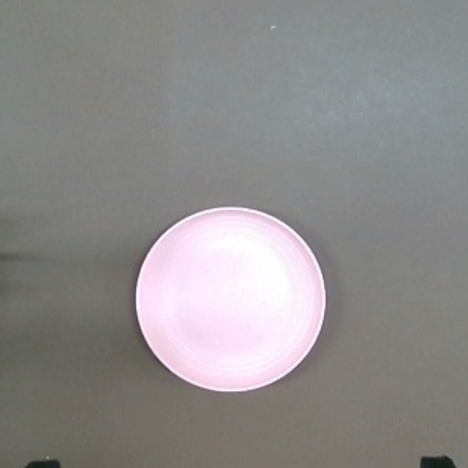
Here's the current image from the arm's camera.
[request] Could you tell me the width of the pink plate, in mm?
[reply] 197 millimetres
